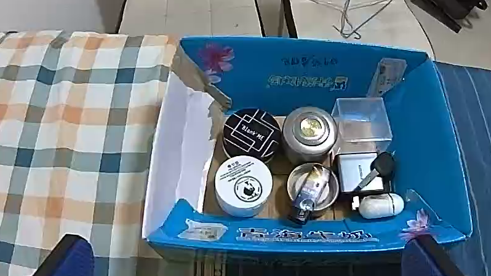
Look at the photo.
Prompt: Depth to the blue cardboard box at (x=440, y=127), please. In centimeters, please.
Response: I'd estimate 42.3 centimeters.

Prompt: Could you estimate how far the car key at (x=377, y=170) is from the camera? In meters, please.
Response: 0.459 meters.

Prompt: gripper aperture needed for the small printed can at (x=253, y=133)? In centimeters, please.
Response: 7.6 centimeters or so.

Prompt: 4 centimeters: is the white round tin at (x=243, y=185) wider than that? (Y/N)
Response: Y

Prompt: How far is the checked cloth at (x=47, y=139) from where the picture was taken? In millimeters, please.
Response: That's 516 millimeters.

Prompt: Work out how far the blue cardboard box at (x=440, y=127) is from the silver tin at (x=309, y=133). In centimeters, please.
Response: About 16.8 centimeters apart.

